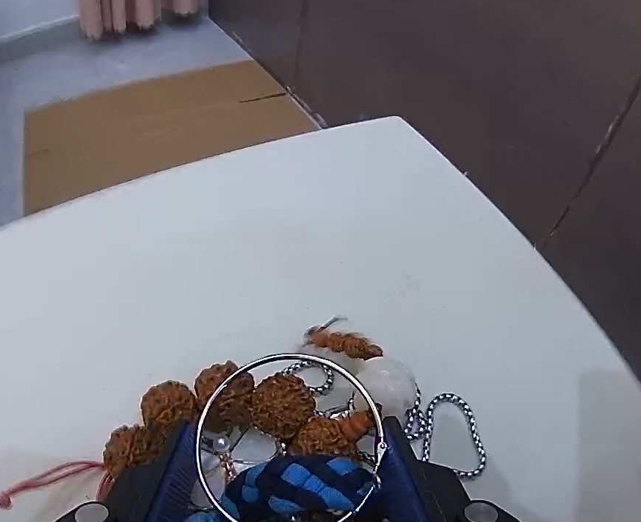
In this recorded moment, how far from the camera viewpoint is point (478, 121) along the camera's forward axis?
0.642 m

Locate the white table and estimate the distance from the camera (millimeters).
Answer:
(152, 270), 171 millimeters

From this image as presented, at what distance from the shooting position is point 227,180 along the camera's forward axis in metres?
0.210

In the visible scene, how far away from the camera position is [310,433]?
11.7 centimetres

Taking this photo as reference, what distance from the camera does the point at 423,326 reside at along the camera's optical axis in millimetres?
172

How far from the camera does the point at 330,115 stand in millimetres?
1005

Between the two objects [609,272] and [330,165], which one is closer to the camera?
[330,165]

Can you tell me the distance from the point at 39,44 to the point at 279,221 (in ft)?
5.255

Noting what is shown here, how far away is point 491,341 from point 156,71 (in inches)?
50.64

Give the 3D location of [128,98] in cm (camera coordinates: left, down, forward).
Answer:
(49.6, -44.6, 106.9)

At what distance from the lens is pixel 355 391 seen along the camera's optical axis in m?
0.131

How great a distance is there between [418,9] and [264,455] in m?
0.747

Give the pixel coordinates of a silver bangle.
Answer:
(203, 426)

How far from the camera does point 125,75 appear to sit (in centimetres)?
115.6

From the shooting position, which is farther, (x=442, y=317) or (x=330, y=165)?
(x=330, y=165)

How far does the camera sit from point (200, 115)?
1.036 meters

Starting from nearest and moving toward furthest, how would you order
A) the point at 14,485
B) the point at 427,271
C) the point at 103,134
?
the point at 14,485 < the point at 427,271 < the point at 103,134

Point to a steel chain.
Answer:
(478, 437)

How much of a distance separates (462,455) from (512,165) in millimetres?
564

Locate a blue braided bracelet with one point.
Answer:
(284, 484)

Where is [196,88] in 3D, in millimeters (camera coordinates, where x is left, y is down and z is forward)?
(322, -471, 1122)
